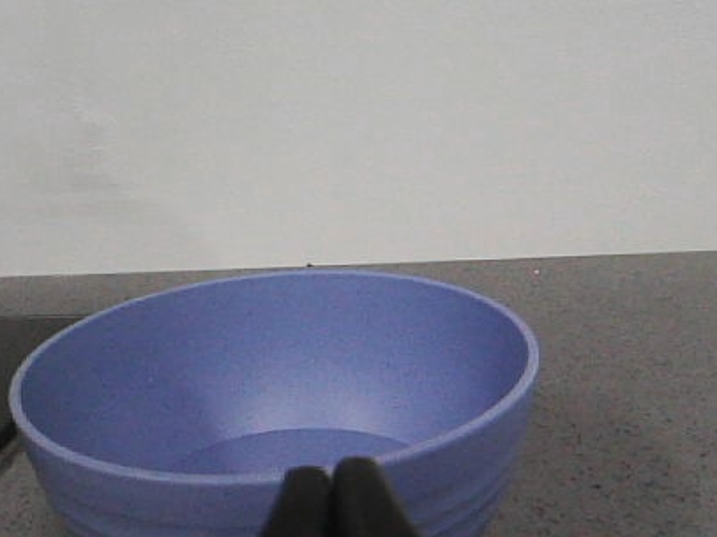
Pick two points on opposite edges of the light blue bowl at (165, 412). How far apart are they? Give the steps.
Physical span: about 12.4 cm
Edge pixels: (43, 484), (533, 378)
Span in the image = sqrt((533 - 43)^2 + (484 - 378)^2) = 501 px
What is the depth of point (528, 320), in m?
0.462
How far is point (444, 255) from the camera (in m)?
0.592
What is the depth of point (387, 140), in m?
0.568
